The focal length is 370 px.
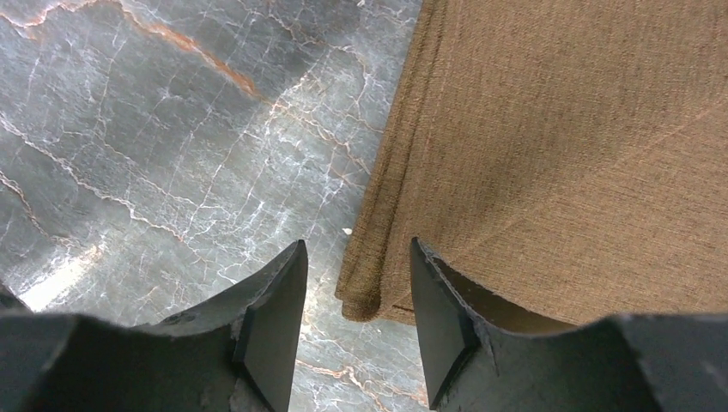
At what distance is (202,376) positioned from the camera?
5.4 cm

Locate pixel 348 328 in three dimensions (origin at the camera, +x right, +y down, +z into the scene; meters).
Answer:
(-0.007, 0.065, 0.200)

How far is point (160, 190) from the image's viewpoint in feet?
0.600

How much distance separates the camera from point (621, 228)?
191mm

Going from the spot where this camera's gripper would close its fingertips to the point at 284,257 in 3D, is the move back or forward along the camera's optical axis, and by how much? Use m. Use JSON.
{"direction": "back", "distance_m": 0.025}

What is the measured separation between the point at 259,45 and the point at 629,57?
0.171 m

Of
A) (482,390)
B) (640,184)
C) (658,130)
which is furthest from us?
(640,184)

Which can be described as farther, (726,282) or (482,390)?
(726,282)

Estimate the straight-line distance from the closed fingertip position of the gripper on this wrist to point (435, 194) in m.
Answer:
0.054

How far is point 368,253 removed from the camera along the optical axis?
186 mm

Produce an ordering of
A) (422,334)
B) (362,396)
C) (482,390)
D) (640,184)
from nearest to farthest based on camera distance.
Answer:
(482,390)
(422,334)
(640,184)
(362,396)

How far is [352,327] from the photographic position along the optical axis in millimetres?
200

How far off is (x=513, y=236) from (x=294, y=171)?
11.5 centimetres

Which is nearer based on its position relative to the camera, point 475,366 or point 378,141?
point 475,366

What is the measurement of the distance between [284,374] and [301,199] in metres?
0.095

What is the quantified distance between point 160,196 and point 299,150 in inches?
2.88

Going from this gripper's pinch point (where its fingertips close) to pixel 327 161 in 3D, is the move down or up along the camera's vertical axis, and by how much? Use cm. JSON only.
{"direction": "up", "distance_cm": 3.9}

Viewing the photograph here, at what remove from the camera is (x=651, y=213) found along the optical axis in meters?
0.189

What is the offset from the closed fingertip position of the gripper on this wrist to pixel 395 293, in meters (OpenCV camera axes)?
(0.018, 0.025, 0.031)

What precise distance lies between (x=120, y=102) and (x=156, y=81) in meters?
0.020

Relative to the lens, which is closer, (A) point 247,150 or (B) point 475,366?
(B) point 475,366

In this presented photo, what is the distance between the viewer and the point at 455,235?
0.602 feet

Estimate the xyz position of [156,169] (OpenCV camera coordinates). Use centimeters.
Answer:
(-10.0, -1.9, 18.0)

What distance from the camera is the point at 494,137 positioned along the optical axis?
17.8 centimetres

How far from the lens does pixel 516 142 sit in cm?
17.8

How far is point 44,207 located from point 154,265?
0.060 m

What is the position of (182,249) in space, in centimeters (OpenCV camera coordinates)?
(-9.2, 2.1, 18.9)
